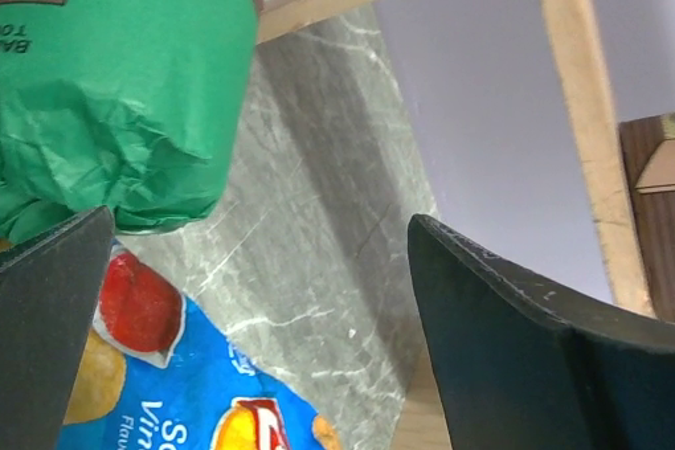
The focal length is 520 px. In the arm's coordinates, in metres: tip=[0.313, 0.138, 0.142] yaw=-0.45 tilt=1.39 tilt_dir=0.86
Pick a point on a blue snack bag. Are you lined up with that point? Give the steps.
Blue snack bag: pixel (168, 403)
Spot straight below the gripper: (14, 264)
Offset right in the picture: about 0.057 m
Offset up in the picture: about -0.054 m
Picture right, in the arm's axes = (cos(yaw), sin(yaw)) = (cos(-0.45), sin(-0.45)) = (0.900, -0.435)
Picture up, in the arm's axes = (-sin(yaw), cos(yaw)) = (0.435, 0.900)
Move = offset right * picture right + offset up * picture up = 0.057 * (0.900, -0.435) + (-0.054) * (0.435, 0.900) = (0.028, -0.073) m
New position = tip + move = (0.313, 0.138) + (0.028, -0.073) = (0.341, 0.065) m
Length of the move = sqrt(0.028^2 + (-0.073)^2) = 0.078 m
Lined up (within 0.02 m)? 0.078 >= 0.02, so no
